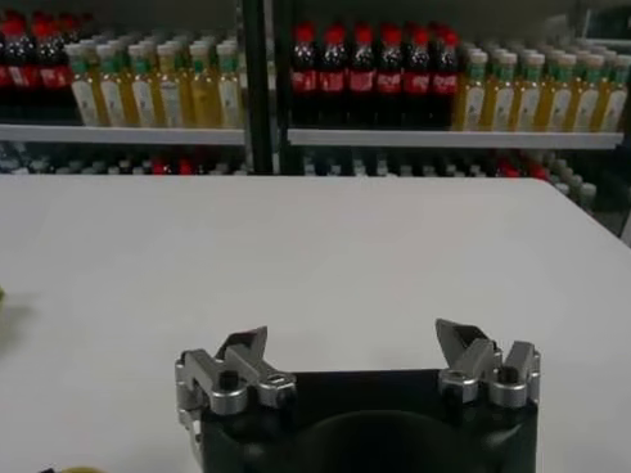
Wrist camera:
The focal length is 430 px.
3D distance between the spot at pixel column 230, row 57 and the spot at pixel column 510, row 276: 89.7 cm
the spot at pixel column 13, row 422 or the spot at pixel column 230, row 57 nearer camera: The spot at pixel column 13, row 422
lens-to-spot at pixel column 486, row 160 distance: 128.8 cm
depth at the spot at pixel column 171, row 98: 109.6 cm
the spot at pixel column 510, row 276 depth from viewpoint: 42.1 cm
